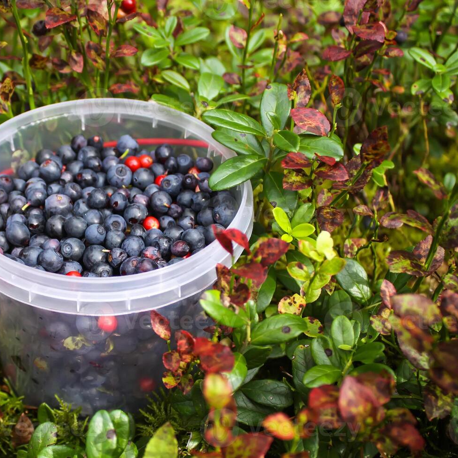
[request] How long do you think the green leaf @ [232, 121] is?
(A) 2.5 centimetres
(B) 4.2 centimetres
[reply] (A) 2.5 centimetres
[request] What's the distance from my viewpoint to the green leaf @ [232, 121]?
(A) 31.3 centimetres
(B) 83.9 centimetres
(C) 137.4 centimetres
(D) 51.2 centimetres
[reply] (A) 31.3 centimetres
[request] Compute the depth of the red bucket handle @ [108, 144] in camera coordinates.
(A) 39.1 centimetres
(B) 20.6 centimetres
(C) 73.9 centimetres
[reply] (A) 39.1 centimetres
